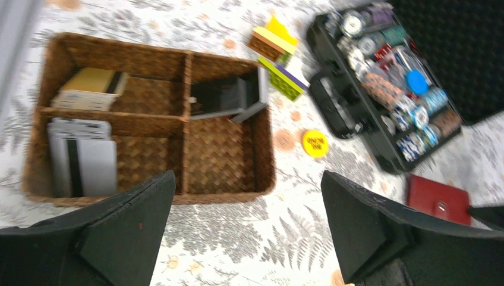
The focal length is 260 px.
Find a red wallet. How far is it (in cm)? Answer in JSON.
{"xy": [436, 199], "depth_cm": 46.8}
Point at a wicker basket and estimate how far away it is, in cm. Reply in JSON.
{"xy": [216, 151], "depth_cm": 38.6}
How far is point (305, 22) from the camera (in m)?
0.532
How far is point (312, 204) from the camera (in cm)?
41.6
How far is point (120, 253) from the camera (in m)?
0.088
